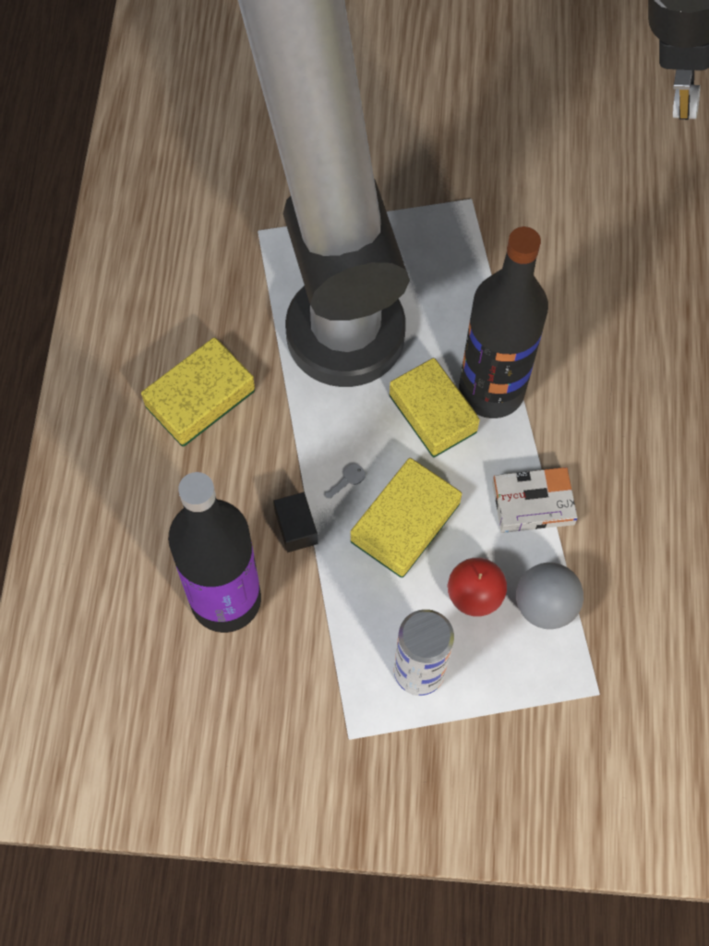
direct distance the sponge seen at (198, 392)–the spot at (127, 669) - 0.3 metres
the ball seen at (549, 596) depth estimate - 1.3 metres
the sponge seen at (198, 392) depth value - 1.5 metres
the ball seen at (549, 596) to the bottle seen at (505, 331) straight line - 0.3 metres
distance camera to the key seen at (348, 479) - 1.5 metres
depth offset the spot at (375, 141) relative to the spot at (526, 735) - 0.3 metres
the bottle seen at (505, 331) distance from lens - 1.3 metres
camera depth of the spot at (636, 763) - 1.3 metres
